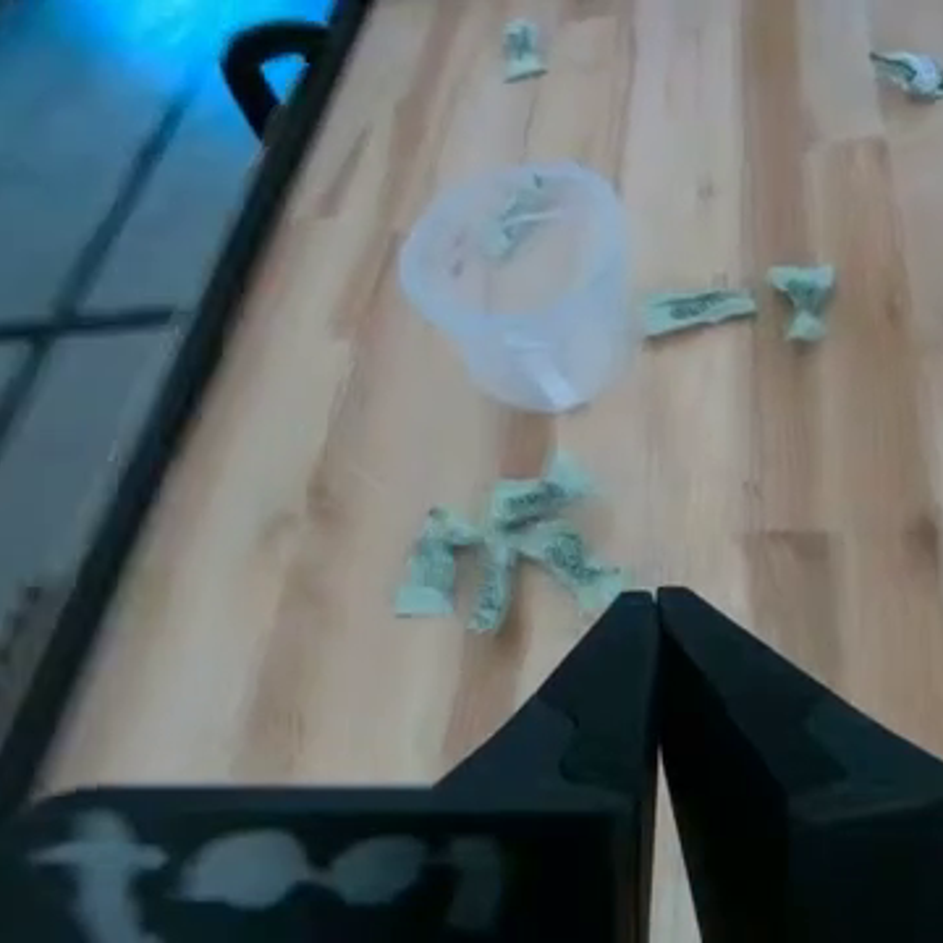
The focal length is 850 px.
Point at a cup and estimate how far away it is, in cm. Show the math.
Location: (512, 258)
Edges: (501, 172), (535, 410)
Size in the image = √((535 - 501)² + (410 - 172)²) = 240 px
True size ≈ 11.6 cm
Distance from the camera = focal length × true size / size in the image = 850 × 11.6 / 240 = 41.1 cm
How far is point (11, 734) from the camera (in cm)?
38.4
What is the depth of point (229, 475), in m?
0.46
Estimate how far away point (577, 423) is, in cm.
42.4
